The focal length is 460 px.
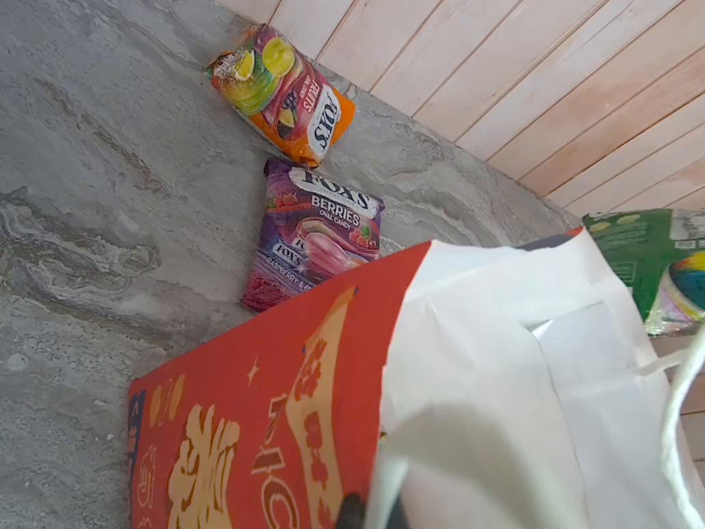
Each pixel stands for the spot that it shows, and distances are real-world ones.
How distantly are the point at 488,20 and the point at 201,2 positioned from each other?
310 millimetres

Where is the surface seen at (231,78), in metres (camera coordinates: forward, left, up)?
(0.409, 0.106, 0.154)

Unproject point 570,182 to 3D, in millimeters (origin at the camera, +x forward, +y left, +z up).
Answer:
(712, -346, 121)

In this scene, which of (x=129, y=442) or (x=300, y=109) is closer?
(x=129, y=442)

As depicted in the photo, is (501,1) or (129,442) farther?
(501,1)

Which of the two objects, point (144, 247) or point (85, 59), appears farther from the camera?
point (85, 59)

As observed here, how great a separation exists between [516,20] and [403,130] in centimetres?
17.5

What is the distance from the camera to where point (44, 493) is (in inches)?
11.10

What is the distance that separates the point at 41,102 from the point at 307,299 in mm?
338

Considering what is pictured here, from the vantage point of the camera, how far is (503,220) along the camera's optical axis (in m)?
0.648

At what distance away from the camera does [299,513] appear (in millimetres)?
108

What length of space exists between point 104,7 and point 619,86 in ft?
1.897

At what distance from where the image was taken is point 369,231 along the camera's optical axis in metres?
0.458

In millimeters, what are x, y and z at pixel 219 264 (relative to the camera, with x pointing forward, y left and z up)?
(392, 111, 0)

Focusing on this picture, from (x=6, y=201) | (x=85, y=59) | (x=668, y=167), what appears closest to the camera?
(x=6, y=201)

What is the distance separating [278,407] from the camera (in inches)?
5.03

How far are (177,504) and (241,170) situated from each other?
0.983 ft

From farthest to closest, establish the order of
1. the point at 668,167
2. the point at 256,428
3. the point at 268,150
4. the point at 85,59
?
the point at 668,167
the point at 268,150
the point at 85,59
the point at 256,428

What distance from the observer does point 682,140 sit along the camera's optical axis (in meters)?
0.631

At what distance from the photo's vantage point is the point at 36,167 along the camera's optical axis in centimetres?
34.1

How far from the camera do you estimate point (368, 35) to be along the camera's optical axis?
0.520m

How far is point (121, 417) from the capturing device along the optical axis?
316 mm

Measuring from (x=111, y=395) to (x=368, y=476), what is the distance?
0.282 meters
